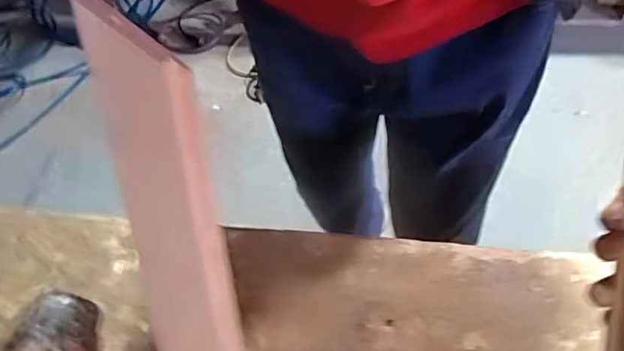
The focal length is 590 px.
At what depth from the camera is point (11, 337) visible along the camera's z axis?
521 millimetres

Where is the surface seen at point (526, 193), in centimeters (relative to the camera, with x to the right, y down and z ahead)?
(58.2, 4.7, 155.7)

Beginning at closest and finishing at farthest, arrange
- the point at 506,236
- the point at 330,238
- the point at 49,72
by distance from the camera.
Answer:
the point at 330,238, the point at 506,236, the point at 49,72

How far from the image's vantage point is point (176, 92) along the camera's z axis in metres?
0.349

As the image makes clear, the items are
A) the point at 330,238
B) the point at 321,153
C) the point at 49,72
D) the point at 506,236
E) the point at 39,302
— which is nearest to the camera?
the point at 39,302

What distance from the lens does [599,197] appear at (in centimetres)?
141.9

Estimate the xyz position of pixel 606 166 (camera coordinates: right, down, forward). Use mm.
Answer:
(743, -22, 1433)

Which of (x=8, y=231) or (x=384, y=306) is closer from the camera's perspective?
(x=384, y=306)

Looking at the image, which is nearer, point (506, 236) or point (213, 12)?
point (506, 236)

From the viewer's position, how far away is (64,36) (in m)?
1.943

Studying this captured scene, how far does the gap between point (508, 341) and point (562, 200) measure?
106.1 centimetres

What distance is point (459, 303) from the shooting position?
0.561 metres

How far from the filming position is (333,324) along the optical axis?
0.569 m

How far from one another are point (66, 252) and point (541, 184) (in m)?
1.258

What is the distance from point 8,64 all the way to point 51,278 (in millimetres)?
1514

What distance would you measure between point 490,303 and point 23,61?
1.766 metres

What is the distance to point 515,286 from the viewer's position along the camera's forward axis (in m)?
0.564

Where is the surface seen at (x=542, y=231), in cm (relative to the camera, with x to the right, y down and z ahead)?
(60.0, 14.4, 149.4)

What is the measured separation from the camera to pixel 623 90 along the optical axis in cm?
146.7

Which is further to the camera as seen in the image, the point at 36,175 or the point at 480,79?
the point at 36,175

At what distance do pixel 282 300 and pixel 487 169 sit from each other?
0.304 metres

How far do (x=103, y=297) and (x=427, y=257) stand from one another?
1.063 feet

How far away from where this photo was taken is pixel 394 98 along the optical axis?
62.8cm
